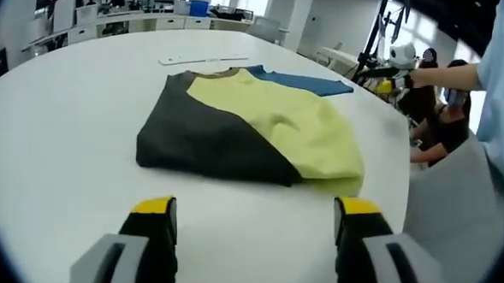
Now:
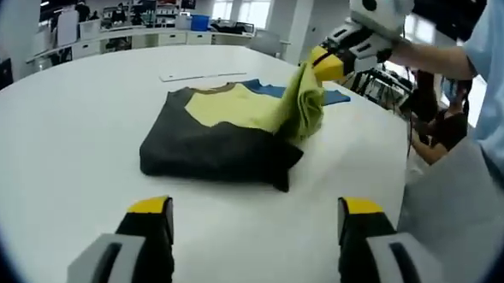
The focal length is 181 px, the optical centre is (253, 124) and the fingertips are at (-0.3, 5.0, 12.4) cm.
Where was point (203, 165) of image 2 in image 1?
[203, 155]
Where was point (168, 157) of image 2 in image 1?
[166, 146]
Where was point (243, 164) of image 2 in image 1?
[245, 156]
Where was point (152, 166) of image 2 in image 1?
[149, 156]
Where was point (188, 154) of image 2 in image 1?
[188, 143]
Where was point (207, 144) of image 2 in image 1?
[208, 131]
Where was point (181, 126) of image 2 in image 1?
[182, 111]
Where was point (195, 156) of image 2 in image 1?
[195, 145]
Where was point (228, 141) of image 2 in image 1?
[230, 129]
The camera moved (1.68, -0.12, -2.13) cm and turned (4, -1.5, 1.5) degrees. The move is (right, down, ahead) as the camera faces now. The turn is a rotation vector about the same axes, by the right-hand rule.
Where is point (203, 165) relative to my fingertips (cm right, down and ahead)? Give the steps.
Same point in image 1: (203, 155)
Lens distortion: too large to triangulate
Depth ~ 19.1 cm
Right of the camera ~ -5.6 cm
Down from the camera ~ 4.6 cm
From the fingertips = (right, down, depth) - fingertips = (-5.6, 4.6, 19.1) - (-0.3, 5.0, 12.4) = (-5.3, -0.4, 6.7) cm
Between the fingers? no
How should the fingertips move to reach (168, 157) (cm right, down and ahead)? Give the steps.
Same point in image 1: (166, 146)
Lens distortion: small
Corrected for the turn = (166, 146) rotated by (-4, 1.5, -1.5) degrees = (172, 161)
Parallax in x = 172 - 168 = 4 px, too small to triangulate
Depth ~ 18.5 cm
Right of the camera ~ -9.6 cm
Down from the camera ~ 3.8 cm
From the fingertips = (right, down, depth) - fingertips = (-9.6, 3.8, 18.5) - (-0.3, 5.0, 12.4) = (-9.3, -1.2, 6.1) cm
Between the fingers? no
